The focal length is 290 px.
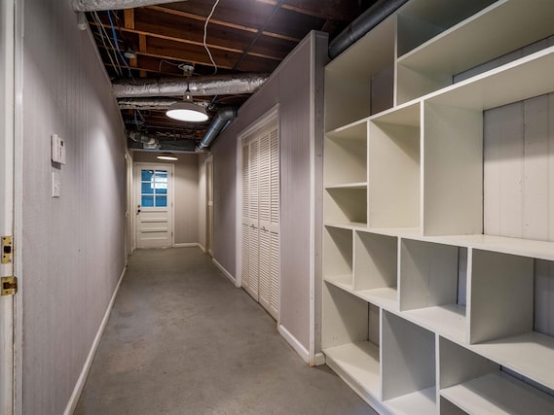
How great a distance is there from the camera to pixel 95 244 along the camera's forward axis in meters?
2.55

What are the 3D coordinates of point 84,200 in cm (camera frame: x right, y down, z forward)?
(-136, -5, 214)

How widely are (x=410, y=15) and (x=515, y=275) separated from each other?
1398mm

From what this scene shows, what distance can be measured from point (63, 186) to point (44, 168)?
32 cm

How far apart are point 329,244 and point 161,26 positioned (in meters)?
2.18

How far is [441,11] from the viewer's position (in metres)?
1.50

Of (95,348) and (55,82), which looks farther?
(95,348)

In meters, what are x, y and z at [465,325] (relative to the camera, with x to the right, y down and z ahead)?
(0.80, 0.50, 1.22)

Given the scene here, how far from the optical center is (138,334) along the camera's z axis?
9.09ft

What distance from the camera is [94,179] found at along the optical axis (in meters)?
2.49

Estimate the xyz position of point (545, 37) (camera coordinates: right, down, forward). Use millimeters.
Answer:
(1191, -754, 1258)

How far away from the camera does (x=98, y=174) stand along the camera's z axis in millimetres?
2662

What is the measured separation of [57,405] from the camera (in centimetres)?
155

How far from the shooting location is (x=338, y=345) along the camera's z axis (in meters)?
2.25

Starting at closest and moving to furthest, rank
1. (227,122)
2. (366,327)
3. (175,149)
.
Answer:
(366,327) < (227,122) < (175,149)

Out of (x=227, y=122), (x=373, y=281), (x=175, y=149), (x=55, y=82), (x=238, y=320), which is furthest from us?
(x=175, y=149)

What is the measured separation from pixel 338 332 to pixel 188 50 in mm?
2805

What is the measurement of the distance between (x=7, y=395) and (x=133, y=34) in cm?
261

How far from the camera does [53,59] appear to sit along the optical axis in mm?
1496

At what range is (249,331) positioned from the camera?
2813mm

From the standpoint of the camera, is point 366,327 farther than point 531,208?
Yes

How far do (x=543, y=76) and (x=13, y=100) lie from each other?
1.96 metres
